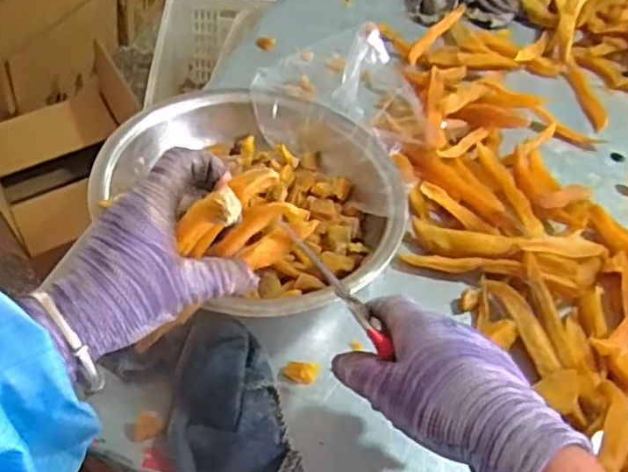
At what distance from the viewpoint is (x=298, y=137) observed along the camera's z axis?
0.673 meters

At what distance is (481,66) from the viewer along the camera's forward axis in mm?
816

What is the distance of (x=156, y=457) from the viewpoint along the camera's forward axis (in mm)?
492

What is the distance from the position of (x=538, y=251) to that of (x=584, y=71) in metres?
0.343

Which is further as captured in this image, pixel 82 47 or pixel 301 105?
pixel 82 47

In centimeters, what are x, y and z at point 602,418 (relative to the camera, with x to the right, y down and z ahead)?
(21.4, 13.8, 53.3)

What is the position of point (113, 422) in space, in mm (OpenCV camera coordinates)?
(-151, 140, 503)

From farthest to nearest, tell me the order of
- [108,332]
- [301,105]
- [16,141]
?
1. [16,141]
2. [301,105]
3. [108,332]

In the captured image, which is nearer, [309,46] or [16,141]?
[309,46]

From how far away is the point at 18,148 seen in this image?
1.622 meters

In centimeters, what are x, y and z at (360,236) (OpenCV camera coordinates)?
(4.0, 0.1, 61.3)

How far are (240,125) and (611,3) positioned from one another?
545 millimetres

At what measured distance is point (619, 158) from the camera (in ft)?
2.549

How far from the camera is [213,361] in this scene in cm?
50.4

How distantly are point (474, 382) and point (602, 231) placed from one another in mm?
363

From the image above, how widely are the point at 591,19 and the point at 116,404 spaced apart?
76.7 centimetres

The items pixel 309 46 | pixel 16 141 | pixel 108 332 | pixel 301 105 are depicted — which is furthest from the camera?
pixel 16 141

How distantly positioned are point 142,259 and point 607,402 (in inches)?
14.48

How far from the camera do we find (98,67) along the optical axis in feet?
5.967

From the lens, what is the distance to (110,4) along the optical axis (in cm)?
177.4

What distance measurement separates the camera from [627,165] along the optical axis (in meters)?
0.767

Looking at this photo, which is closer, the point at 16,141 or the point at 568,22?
the point at 568,22

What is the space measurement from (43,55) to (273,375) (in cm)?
137.4
